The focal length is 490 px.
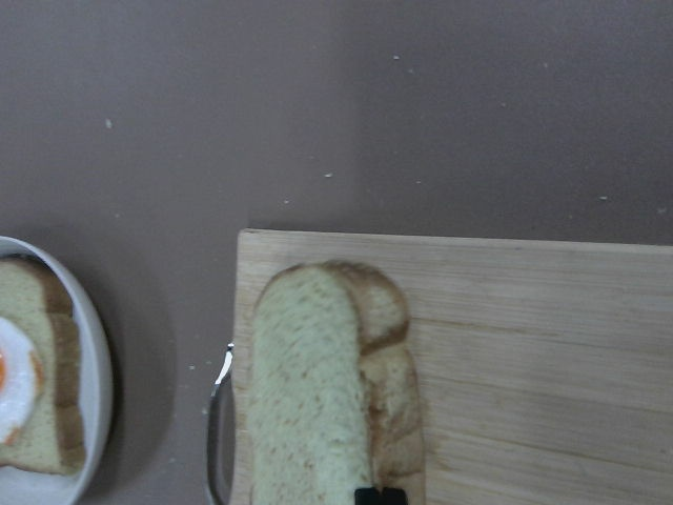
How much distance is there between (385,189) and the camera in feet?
0.830

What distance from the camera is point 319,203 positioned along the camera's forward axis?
26.7 cm

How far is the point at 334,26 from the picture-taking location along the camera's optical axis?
26.7cm

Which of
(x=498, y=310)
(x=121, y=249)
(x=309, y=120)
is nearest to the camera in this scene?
(x=498, y=310)

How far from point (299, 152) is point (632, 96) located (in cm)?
16.3

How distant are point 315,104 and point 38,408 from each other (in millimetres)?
264

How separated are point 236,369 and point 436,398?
10.9 cm

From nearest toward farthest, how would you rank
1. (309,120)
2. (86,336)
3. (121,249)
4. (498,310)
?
(498,310), (309,120), (86,336), (121,249)

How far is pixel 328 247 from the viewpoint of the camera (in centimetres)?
24.5

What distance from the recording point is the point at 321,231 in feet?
0.874

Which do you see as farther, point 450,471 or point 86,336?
point 86,336

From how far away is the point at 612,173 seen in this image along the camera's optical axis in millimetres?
213

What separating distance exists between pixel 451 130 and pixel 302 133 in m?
0.083

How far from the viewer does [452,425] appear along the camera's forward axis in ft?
0.715

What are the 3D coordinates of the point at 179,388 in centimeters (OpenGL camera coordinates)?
(-9.8, -8.5, -30.1)

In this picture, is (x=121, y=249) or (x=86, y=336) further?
(x=121, y=249)

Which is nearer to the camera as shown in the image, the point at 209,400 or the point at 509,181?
the point at 509,181

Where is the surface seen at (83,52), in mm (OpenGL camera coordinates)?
(-178, 140, -340)

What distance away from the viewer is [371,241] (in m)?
0.236

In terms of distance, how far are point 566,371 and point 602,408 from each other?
1.9 centimetres

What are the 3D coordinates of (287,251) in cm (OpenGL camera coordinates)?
(-2.6, -0.1, -25.4)

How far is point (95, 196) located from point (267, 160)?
13.6cm

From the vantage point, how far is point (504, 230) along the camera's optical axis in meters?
0.230
